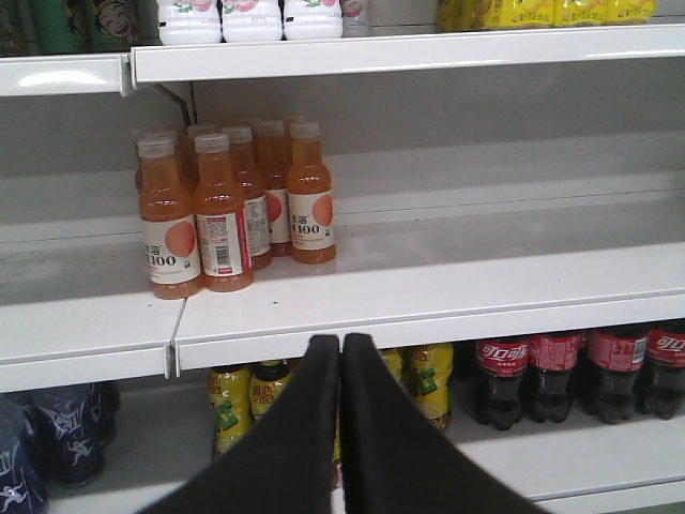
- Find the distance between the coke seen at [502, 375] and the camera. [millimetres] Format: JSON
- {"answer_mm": 816}
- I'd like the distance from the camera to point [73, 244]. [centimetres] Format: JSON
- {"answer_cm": 87}
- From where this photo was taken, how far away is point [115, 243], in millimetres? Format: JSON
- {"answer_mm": 871}
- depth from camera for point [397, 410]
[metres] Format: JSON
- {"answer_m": 0.08}
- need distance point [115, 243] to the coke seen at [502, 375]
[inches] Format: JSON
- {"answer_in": 26}
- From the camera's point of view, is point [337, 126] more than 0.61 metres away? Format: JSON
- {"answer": true}
